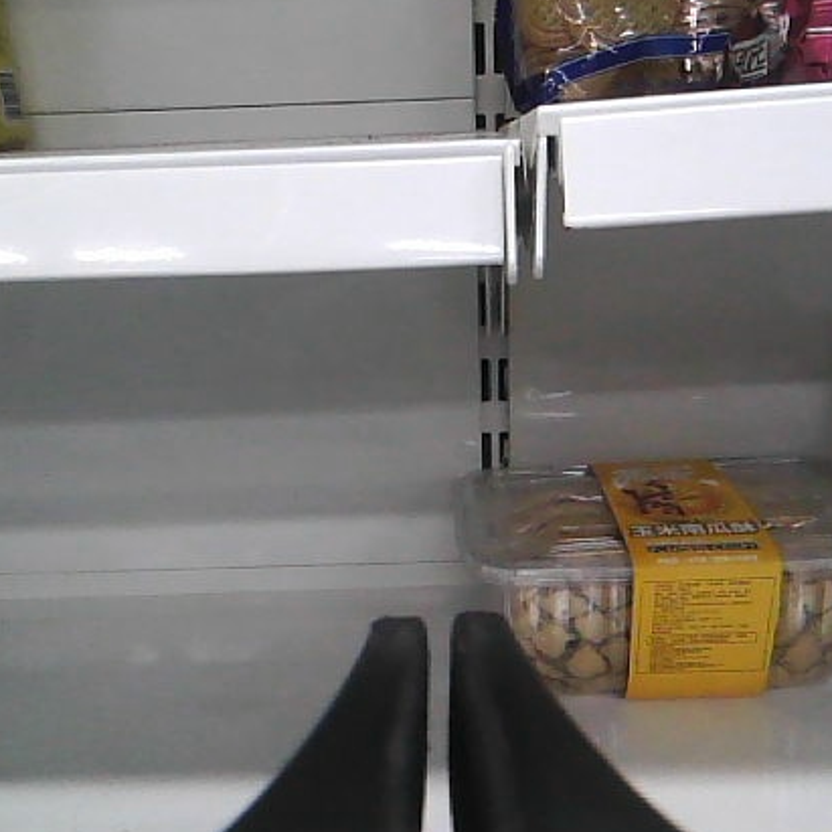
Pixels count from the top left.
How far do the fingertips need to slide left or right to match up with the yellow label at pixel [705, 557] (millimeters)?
140 mm right

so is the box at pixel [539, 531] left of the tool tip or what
no

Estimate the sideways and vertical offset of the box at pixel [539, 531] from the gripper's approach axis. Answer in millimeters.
64 mm right and 173 mm down

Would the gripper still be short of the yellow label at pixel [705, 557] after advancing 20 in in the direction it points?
no

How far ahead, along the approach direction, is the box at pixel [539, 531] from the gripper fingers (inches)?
15.5 in

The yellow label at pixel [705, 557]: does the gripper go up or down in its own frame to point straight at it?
down

